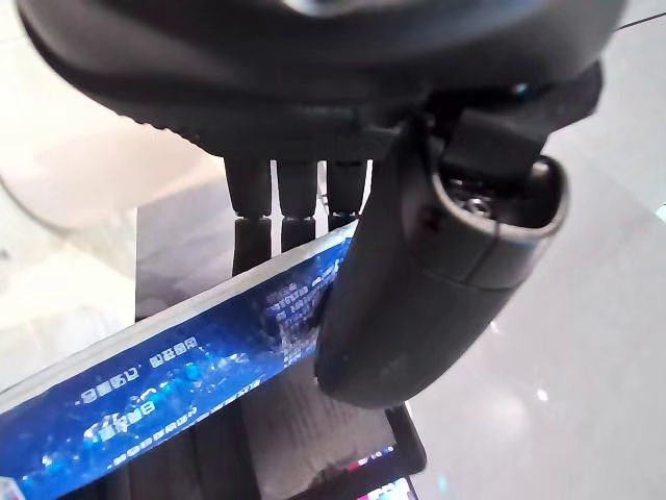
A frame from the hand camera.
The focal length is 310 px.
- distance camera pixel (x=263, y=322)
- 9.8 cm or so.
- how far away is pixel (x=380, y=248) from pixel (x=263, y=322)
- It comes to 5.3 cm.
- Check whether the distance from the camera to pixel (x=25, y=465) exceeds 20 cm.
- No.
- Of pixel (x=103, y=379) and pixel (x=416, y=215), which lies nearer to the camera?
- I'd say pixel (x=416, y=215).
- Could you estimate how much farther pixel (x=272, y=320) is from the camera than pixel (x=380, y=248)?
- The gap is 3.9 cm.
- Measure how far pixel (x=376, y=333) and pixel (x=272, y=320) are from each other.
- Roughly 4.2 cm in a straight line.
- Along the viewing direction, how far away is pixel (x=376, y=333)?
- It's 6.9 cm away.
